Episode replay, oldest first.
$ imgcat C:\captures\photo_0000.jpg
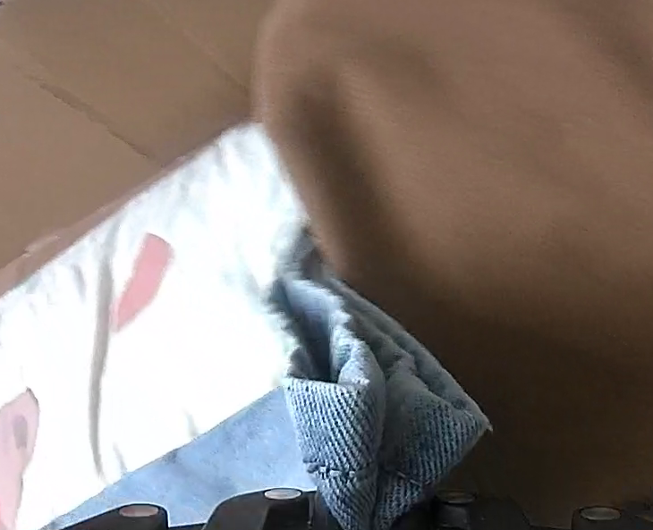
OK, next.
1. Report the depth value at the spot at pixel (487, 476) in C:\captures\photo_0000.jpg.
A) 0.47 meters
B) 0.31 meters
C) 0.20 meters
C) 0.20 meters
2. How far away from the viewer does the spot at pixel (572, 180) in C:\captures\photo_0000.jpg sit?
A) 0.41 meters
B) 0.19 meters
B) 0.19 meters
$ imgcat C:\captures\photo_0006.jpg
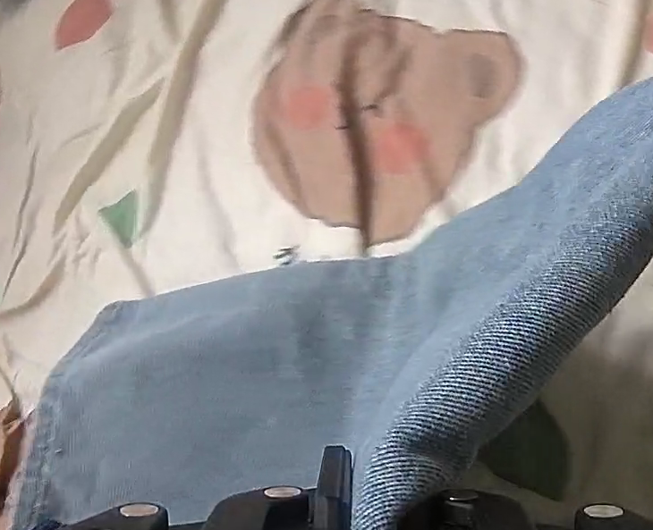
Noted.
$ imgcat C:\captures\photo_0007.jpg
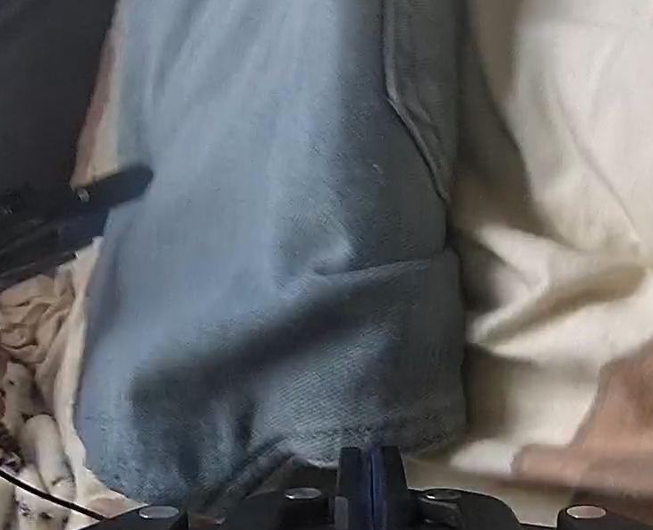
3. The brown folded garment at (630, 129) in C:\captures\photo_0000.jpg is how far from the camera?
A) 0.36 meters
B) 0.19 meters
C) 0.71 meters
B) 0.19 meters
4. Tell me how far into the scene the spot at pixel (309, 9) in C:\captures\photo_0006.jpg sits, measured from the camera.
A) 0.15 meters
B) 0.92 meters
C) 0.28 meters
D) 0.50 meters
D) 0.50 meters
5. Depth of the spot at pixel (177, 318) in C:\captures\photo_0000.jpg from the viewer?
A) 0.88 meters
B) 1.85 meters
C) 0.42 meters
C) 0.42 meters
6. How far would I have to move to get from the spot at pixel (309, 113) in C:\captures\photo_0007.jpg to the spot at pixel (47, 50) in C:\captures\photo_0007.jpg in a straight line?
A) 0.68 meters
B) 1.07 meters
A) 0.68 meters
